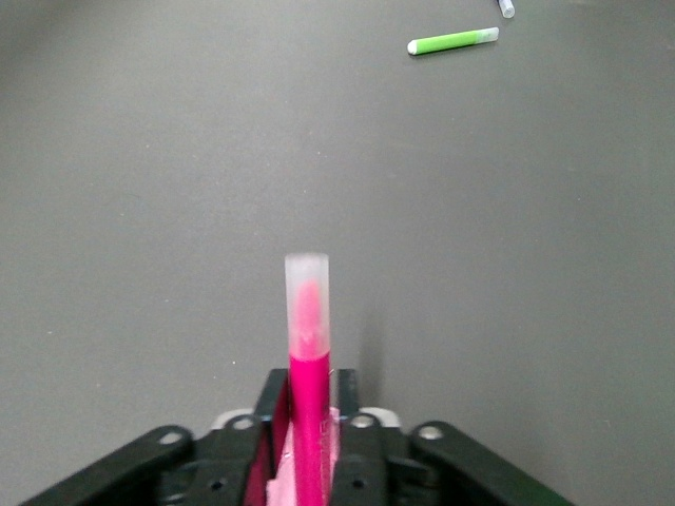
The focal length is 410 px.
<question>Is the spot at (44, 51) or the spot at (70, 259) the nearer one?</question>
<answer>spot at (70, 259)</answer>
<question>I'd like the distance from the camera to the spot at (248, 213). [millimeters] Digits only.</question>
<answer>342</answer>
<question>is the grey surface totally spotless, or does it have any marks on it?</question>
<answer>it's mostly plain but has small pale specks scattered over it.</answer>
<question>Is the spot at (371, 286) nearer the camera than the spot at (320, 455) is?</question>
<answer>Nope</answer>
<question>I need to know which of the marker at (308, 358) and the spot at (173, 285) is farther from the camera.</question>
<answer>spot at (173, 285)</answer>
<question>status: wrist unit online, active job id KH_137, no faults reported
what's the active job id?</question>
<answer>the active job id is KH_137.</answer>
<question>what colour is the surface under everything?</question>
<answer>the surface is grey.</answer>
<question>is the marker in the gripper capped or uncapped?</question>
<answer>it's capped, with a translucent cap on the end.</answer>
